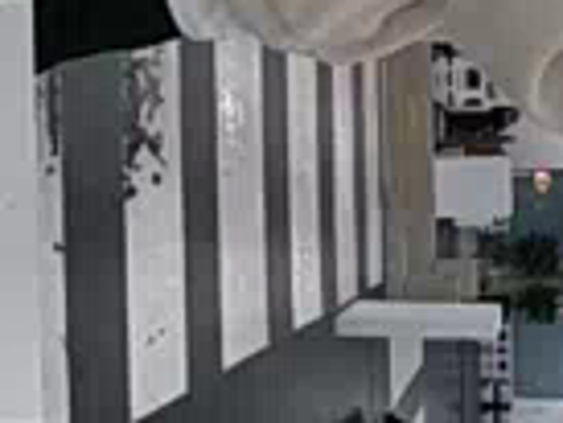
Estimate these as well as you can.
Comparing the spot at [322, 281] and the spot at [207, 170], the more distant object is the spot at [322, 281].
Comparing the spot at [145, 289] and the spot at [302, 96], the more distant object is the spot at [302, 96].
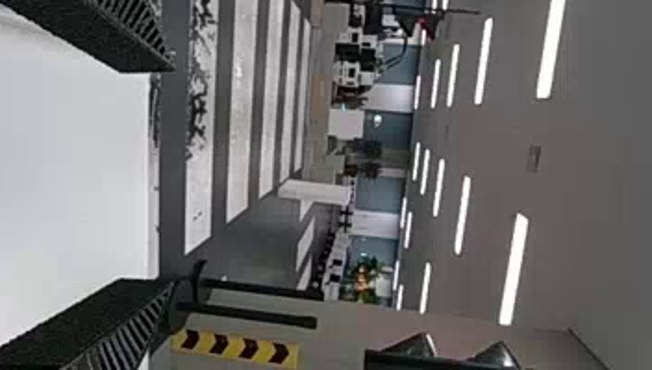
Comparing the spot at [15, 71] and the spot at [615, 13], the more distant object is the spot at [615, 13].
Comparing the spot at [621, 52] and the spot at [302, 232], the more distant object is the spot at [302, 232].
